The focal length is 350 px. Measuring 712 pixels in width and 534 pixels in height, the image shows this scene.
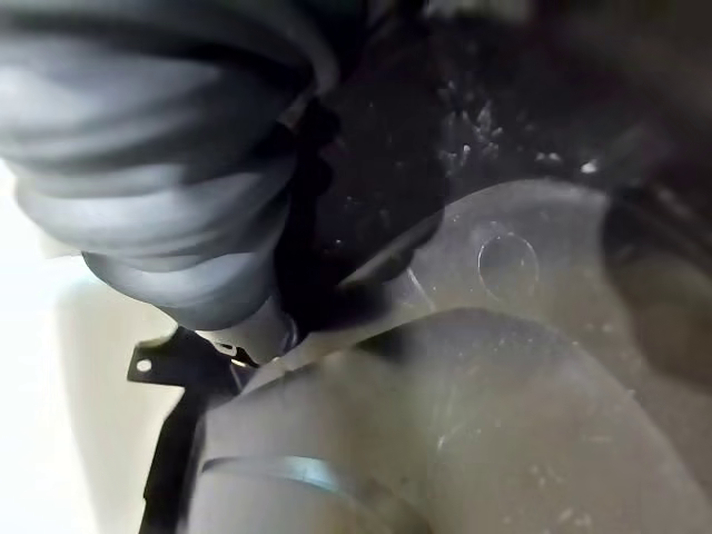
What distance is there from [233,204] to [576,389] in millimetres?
131

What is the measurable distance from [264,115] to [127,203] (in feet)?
0.114

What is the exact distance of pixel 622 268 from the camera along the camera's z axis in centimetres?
10.4

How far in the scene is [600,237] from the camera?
0.109 m

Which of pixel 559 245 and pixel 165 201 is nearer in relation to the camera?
pixel 165 201

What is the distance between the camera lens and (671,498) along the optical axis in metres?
0.115

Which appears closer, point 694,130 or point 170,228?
point 170,228

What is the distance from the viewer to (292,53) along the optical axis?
0.074 meters

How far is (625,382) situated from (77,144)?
14.6 cm

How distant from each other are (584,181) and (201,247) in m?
0.119

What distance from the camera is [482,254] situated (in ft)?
0.423

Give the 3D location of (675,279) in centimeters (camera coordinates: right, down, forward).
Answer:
(9.1, -0.1, 9.5)

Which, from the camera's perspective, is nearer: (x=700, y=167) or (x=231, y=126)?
(x=231, y=126)

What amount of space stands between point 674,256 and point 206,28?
0.135 m

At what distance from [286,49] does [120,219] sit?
50 millimetres

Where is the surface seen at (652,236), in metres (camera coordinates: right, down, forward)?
(0.090, -0.014, 0.101)

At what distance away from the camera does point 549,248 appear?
4.61 inches

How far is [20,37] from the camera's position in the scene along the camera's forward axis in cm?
7.2

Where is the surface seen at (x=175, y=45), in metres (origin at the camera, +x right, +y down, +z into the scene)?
(-0.039, -0.056, 0.083)

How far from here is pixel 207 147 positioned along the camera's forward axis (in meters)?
0.070

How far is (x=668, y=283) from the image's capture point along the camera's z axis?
0.096 metres
